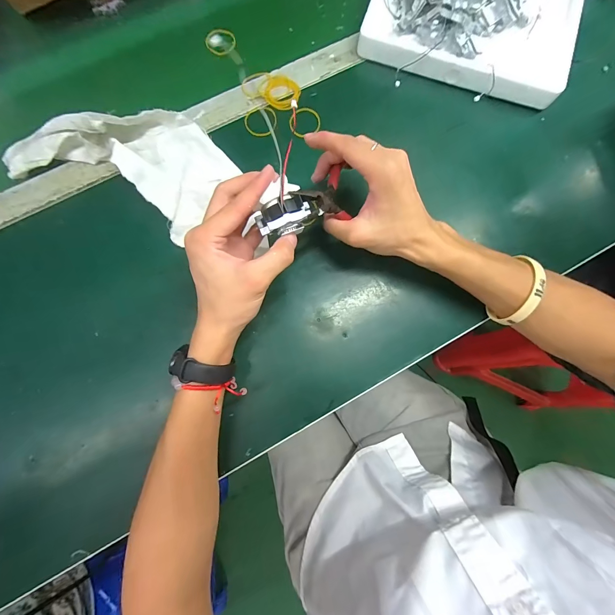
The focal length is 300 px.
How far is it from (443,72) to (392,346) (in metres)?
0.343

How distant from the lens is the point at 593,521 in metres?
0.230

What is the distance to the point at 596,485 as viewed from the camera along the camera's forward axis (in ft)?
0.833

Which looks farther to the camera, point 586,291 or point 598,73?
point 598,73

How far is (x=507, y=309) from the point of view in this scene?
0.306 meters

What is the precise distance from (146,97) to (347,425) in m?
0.611

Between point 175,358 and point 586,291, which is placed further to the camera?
point 586,291

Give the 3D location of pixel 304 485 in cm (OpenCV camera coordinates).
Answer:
(-0.4, 27.0, 45.5)

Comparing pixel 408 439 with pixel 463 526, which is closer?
pixel 463 526

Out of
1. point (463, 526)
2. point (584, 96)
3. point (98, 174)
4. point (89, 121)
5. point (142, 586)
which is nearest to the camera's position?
point (142, 586)

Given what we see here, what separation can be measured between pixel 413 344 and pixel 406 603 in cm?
21.8

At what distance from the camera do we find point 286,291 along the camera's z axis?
1.089 ft

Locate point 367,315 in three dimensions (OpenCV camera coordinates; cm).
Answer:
(6.6, 0.9, 33.1)

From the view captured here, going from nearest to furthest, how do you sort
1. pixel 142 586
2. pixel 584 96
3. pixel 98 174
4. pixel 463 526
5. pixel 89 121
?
pixel 142 586 < pixel 463 526 < pixel 89 121 < pixel 98 174 < pixel 584 96

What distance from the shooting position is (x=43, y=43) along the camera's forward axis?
0.410 meters

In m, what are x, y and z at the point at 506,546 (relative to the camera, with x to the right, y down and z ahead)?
(0.166, 0.200, 0.250)

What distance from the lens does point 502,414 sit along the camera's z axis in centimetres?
96.9

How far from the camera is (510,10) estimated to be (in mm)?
356

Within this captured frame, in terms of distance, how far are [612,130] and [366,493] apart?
0.574m

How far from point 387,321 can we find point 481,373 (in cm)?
79.3

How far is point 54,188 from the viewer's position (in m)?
0.349

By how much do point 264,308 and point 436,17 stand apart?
0.403m

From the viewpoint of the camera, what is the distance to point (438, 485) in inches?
14.65
